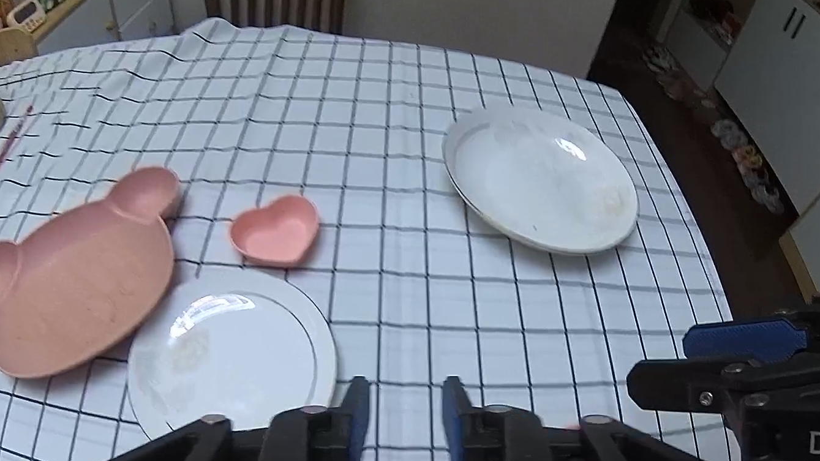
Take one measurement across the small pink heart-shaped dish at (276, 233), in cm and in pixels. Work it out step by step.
Actual size ≈ 7.4 cm
Edge pixels: (237, 250), (319, 219)
Size in the image = sqrt((319 - 237)^2 + (250 - 219)^2) = 88 px
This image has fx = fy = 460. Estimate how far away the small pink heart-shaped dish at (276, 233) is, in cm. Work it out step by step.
Distance from the camera = focal length * actual size / size in the image = 460 * 7.4 / 88 = 38.7 cm
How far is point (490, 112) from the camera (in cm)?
47.0
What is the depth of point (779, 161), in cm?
158.4
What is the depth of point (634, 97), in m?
2.047
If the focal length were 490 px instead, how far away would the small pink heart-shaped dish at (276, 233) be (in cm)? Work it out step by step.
Distance from the camera = focal length * actual size / size in the image = 490 * 7.4 / 88 = 41.2 cm
